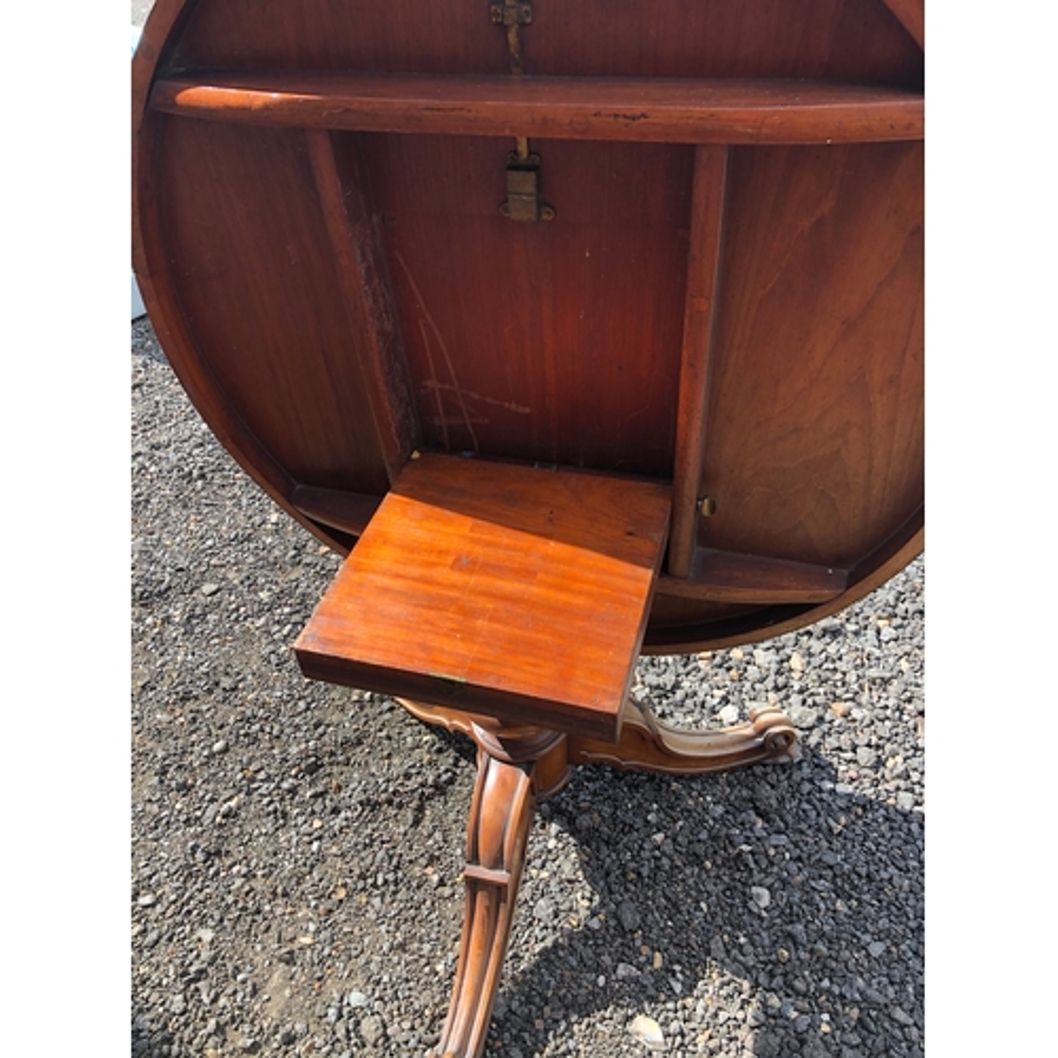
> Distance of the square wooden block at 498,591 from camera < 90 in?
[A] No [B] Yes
B
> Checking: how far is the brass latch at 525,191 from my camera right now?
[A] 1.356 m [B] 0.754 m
A
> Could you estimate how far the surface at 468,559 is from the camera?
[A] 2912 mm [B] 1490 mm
B
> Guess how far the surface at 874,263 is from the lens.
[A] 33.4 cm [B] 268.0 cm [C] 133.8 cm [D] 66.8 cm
C
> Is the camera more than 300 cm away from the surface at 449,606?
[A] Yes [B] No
B
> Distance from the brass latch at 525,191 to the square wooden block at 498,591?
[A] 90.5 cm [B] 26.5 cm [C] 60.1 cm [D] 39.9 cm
D
